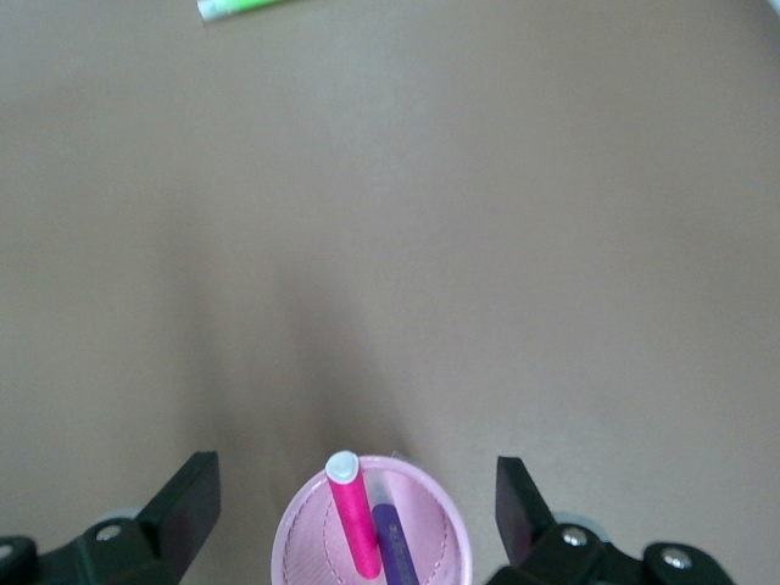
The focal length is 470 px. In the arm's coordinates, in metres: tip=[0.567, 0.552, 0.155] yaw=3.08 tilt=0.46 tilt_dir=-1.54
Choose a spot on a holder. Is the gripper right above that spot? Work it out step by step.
Holder: pixel (294, 528)
Spot straight below the gripper: (376, 465)
Offset right in the picture ≈ -0.040 m
Offset up in the picture ≈ -0.029 m
Picture right, in the arm's axes = (cos(yaw), sin(yaw)) = (cos(3.08), sin(3.08)) = (-0.998, 0.062)
Picture up, in the arm's axes = (-sin(yaw), cos(yaw)) = (-0.062, -0.998)
Move = offset right × picture right + offset up × picture up = -0.040 × (-0.998, 0.062) + (-0.029) × (-0.062, -0.998) = (0.042, 0.026) m
New position = tip + move = (0.567, 0.552) + (0.042, 0.026) = (0.609, 0.578) m
Length of the move = √(0.042² + 0.026²) = 0.049 m
Lined up (within 0.02 m)? 0.049 ≥ 0.02, so no
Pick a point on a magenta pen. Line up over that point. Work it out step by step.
Magenta pen: pixel (355, 523)
Spot straight below the gripper: (376, 465)
Offset right in the picture ≈ -0.009 m
Offset up in the picture ≈ -0.024 m
Picture right, in the arm's axes = (cos(yaw), sin(yaw)) = (cos(3.08), sin(3.08)) = (-0.998, 0.062)
Picture up, in the arm's axes = (-sin(yaw), cos(yaw)) = (-0.062, -0.998)
Move = offset right × picture right + offset up × picture up = -0.009 × (-0.998, 0.062) + (-0.024) × (-0.062, -0.998) = (0.010, 0.023) m
New position = tip + move = (0.567, 0.552) + (0.010, 0.023) = (0.577, 0.575) m
Length of the move = √(0.010² + 0.023²) = 0.025 m
Lined up already (within 0.02 m)? 0.025 ≥ 0.02, so no
